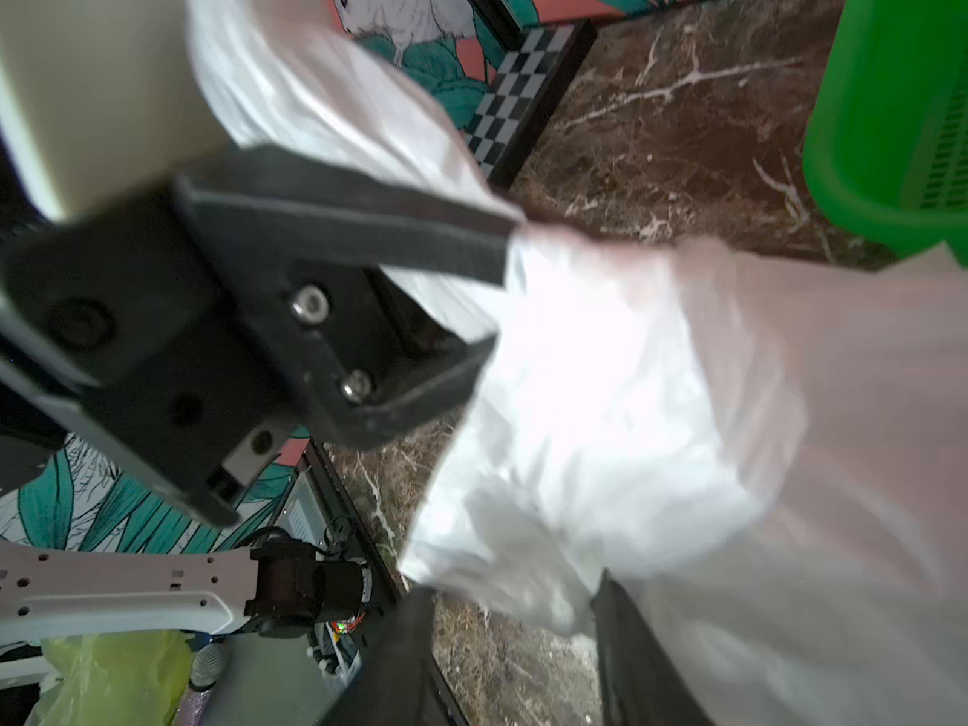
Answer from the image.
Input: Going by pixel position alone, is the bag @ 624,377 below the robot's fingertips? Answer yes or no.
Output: no
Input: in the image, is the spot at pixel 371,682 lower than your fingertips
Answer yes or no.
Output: yes
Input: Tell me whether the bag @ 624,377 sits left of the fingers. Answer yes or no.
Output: no
